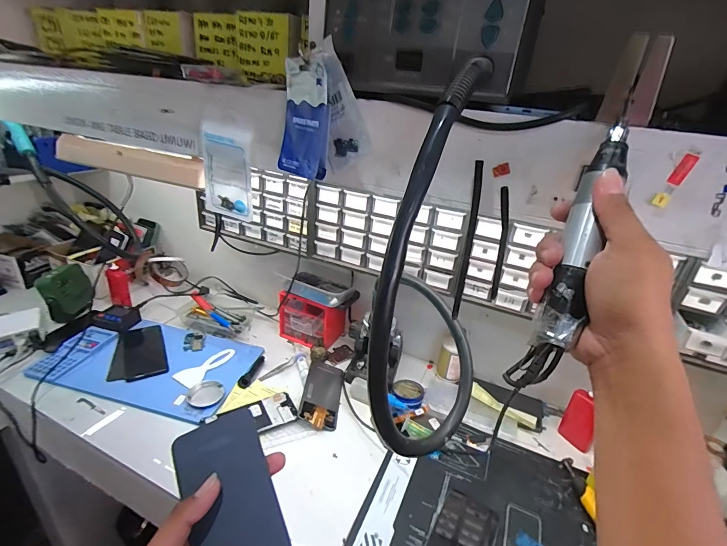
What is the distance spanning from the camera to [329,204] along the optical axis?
68.3 centimetres

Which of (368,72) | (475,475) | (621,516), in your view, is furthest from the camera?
(475,475)

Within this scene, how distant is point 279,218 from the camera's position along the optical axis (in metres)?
0.748

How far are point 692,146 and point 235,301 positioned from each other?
0.923 metres

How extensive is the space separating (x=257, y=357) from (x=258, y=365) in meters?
0.025

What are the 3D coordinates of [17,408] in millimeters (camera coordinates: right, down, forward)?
(-621, 243, 670)

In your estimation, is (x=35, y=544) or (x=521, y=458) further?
(x=35, y=544)

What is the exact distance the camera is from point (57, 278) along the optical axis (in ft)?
2.597

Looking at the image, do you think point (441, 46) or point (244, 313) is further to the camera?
point (244, 313)

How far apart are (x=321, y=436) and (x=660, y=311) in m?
0.540

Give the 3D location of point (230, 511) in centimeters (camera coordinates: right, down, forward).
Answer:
(-11.0, 19.7, 30.8)

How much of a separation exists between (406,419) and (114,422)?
100.7 centimetres

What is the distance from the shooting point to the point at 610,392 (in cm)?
25.8

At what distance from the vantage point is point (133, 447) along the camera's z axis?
1.221 meters

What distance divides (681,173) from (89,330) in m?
0.981

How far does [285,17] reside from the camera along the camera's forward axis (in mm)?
518

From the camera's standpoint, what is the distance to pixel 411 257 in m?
0.636

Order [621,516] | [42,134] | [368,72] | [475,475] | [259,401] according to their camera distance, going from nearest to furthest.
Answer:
[621,516] → [368,72] → [475,475] → [259,401] → [42,134]

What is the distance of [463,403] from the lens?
43.8 centimetres

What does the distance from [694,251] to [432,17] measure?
0.308 m

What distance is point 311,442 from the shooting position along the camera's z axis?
62.8cm

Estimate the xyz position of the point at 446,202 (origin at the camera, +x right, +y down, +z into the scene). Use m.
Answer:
(0.088, -0.075, 0.397)

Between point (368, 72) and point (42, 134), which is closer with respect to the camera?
point (368, 72)
